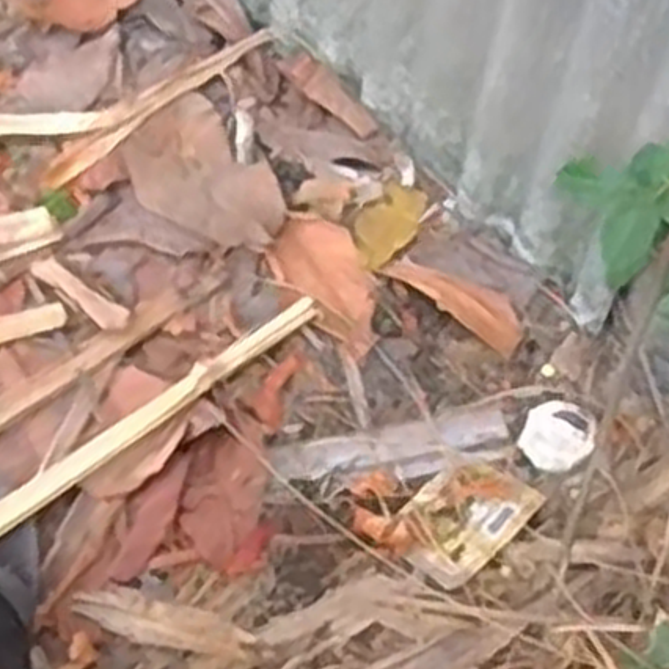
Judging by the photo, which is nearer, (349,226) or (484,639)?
(484,639)

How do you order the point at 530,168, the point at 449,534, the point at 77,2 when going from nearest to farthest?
1. the point at 449,534
2. the point at 530,168
3. the point at 77,2

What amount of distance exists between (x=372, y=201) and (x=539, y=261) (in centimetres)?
15.3

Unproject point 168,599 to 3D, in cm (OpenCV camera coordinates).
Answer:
(-12.1, 19.4, 85.3)

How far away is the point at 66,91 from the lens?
1185mm

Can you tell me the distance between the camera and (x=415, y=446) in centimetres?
92.8

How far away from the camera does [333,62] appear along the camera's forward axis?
3.719ft

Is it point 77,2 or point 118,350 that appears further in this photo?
point 77,2

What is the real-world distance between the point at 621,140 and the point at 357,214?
0.253 m

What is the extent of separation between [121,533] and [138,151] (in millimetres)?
392

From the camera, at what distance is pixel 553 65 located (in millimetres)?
906

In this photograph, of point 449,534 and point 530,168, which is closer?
point 449,534

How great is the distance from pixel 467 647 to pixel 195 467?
240mm

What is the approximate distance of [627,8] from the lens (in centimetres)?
81.4

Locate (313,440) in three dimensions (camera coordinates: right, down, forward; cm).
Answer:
(-1.7, 8.4, 93.4)

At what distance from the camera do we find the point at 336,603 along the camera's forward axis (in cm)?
85.6

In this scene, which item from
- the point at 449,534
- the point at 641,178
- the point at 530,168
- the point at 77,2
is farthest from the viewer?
the point at 77,2

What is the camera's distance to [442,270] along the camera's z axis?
1009 mm

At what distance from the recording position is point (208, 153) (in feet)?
3.617

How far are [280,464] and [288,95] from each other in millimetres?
419

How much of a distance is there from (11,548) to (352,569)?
0.818 ft

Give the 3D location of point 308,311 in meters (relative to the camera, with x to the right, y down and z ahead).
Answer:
(-0.021, -0.018, 0.965)

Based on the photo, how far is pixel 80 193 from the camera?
1.079 meters
